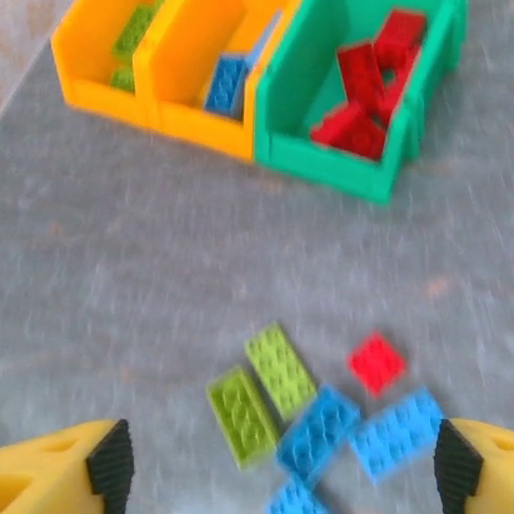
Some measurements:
What's nearer the camera in this picture, the blue brick at (403, 430) or the adjoining orange bin at (230, 1)?

the blue brick

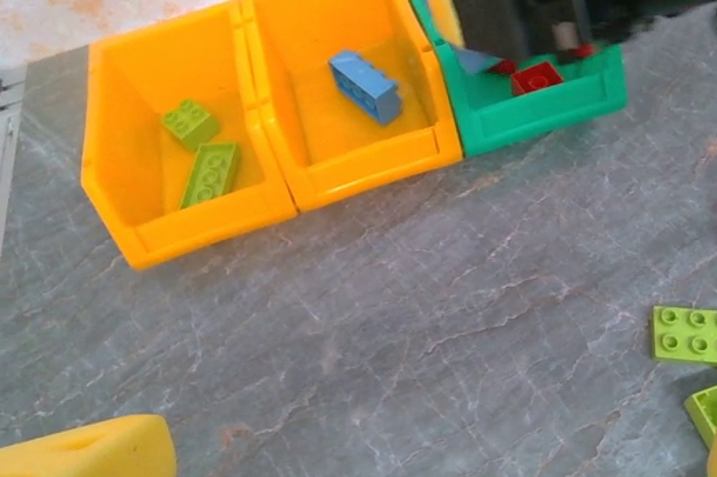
What's nearer the camera in this picture, the lime green studded plastic brick at (690, 335) or the small blue lego at (361, 82)?

the lime green studded plastic brick

